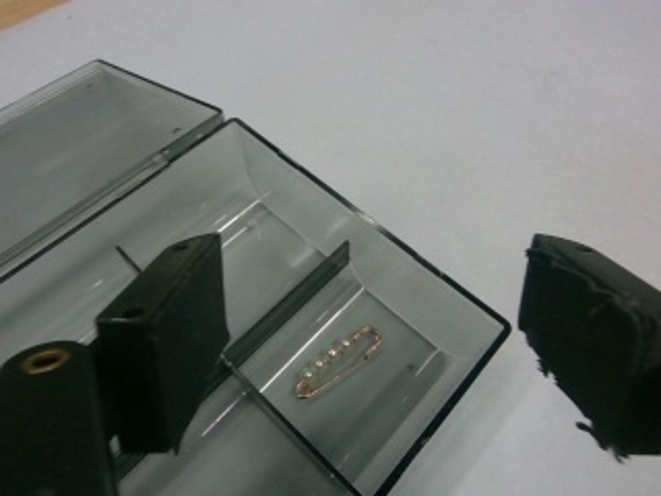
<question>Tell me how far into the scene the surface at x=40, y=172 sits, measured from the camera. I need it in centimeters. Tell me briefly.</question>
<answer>In camera coordinates, the surface at x=40, y=172 has a depth of 20.4 cm.</answer>
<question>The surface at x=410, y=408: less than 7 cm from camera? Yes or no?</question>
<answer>No</answer>
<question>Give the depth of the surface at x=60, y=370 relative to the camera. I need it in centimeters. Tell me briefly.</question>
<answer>The depth of the surface at x=60, y=370 is 6.3 cm.</answer>
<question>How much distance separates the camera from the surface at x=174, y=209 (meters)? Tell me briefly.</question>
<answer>The surface at x=174, y=209 appears at a camera distance of 0.189 m.</answer>
